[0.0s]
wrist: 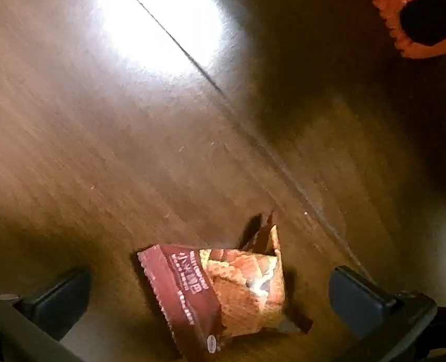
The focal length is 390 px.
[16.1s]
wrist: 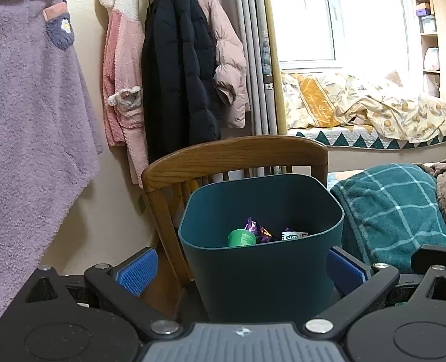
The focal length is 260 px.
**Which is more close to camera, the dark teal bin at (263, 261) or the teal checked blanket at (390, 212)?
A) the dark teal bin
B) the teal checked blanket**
A) the dark teal bin

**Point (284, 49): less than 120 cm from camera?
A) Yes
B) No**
B) No

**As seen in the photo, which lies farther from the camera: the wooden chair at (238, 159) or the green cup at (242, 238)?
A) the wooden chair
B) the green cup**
A) the wooden chair

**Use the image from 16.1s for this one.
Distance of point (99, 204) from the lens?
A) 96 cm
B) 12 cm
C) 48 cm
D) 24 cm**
A) 96 cm

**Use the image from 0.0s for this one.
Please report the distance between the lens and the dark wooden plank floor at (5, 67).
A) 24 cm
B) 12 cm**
B) 12 cm

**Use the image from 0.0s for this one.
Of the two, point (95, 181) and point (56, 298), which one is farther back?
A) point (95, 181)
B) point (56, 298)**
A) point (95, 181)

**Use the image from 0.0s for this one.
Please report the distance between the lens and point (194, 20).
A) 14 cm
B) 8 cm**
A) 14 cm

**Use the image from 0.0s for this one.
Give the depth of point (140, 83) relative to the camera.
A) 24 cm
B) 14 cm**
B) 14 cm

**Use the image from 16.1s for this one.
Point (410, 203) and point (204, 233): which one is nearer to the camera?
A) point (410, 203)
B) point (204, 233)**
B) point (204, 233)

